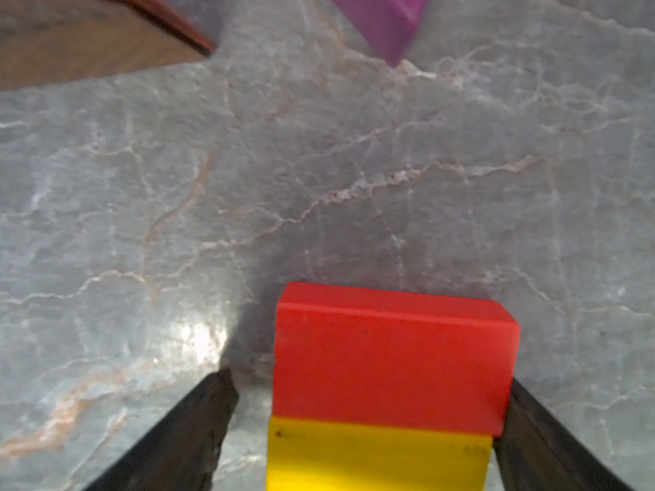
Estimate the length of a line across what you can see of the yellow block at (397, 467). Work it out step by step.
Real size ~ 5.4 cm
Opposite edges: (267, 460), (485, 473)
Size in the image = sqrt((485 - 267)**2 + (473 - 460)**2) = 218 px
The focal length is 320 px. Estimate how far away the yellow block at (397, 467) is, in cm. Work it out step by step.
Distance = focal length * real size / size in the image = 320 * 5.4 / 218 = 7.9 cm
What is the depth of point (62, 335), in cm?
9.3
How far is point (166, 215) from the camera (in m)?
0.088
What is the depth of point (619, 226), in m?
0.089
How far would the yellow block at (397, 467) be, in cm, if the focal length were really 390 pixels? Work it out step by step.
Distance = focal length * real size / size in the image = 390 * 5.4 / 218 = 9.7 cm
